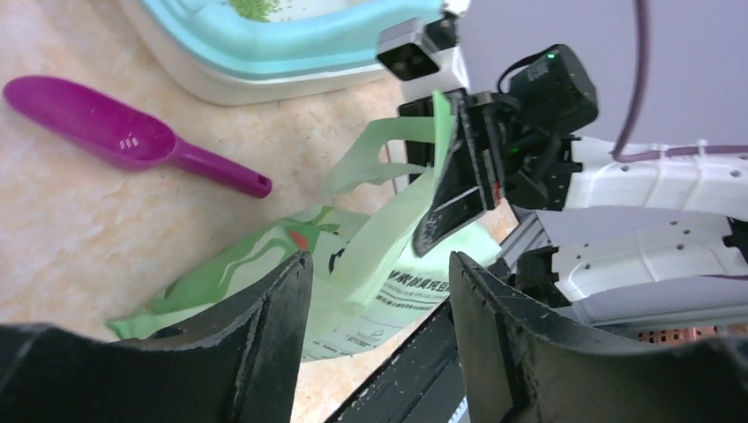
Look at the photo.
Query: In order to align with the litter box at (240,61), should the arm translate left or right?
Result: It's left for the litter box at (240,61).
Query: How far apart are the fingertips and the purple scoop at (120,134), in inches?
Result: approx 13.1 inches
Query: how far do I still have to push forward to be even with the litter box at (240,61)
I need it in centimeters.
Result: Close to 26.4 centimeters.
